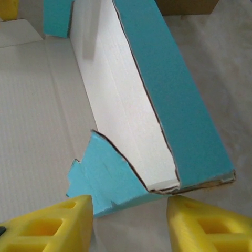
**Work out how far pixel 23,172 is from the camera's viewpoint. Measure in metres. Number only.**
0.178

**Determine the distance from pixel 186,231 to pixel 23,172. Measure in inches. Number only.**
6.1

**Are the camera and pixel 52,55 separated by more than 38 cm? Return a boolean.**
false

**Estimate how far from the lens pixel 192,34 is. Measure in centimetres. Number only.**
26.0

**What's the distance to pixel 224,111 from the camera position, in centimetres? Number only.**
22.3

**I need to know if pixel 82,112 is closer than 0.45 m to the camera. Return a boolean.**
true

